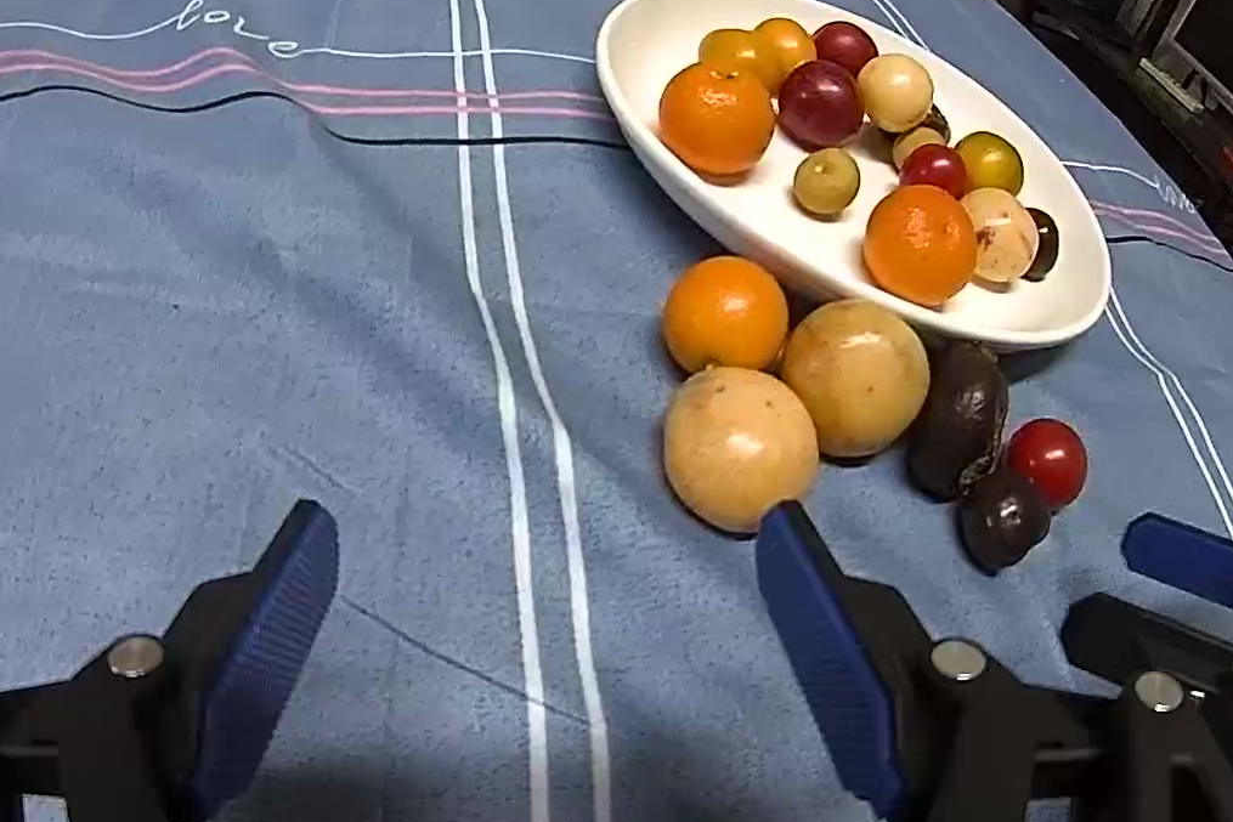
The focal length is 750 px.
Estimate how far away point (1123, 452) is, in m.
0.23
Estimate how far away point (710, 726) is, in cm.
15.2
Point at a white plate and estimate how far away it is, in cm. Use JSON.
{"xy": [649, 40], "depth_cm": 32.8}
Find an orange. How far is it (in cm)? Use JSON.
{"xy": [723, 315], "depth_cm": 20.8}
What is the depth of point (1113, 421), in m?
0.24
